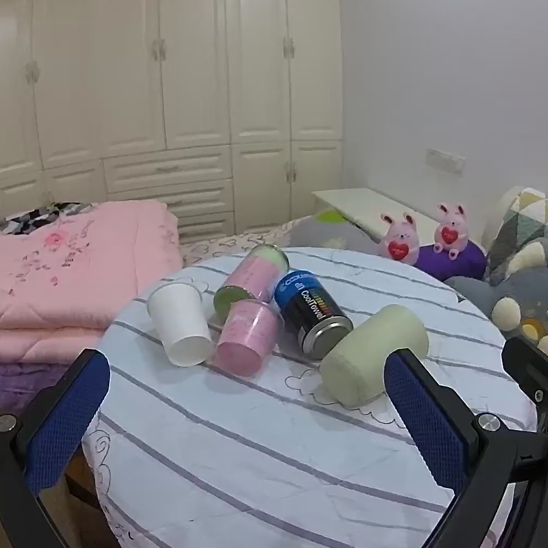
> Compared with the white paper cup, which side edge of the frame is the CoolTowel can seen at [310, 313] closer to, left or right?
right
> If motion from the white paper cup's position to the CoolTowel can seen at [310, 313]'s position continued one more equal step, would it end up to the left or right of the CoolTowel can seen at [310, 313]?
right
